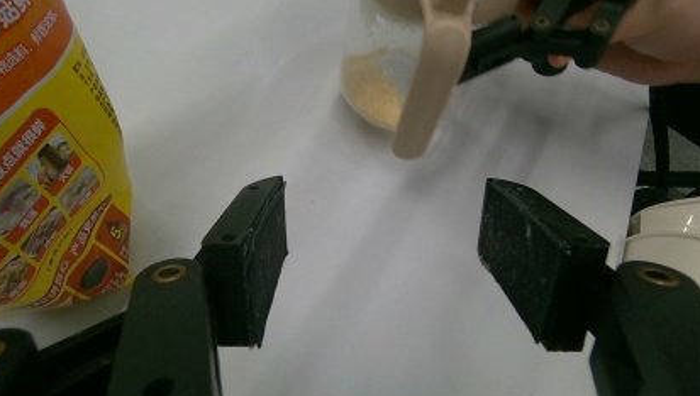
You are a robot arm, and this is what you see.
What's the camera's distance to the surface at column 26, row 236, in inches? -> 4.1 inches.
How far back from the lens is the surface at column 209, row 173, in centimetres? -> 20.4 centimetres.
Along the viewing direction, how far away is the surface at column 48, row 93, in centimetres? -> 10.2 centimetres.
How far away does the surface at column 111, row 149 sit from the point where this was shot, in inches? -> 5.2 inches.
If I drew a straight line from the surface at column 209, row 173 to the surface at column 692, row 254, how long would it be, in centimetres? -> 29.6 centimetres.
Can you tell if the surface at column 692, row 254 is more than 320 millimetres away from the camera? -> No.
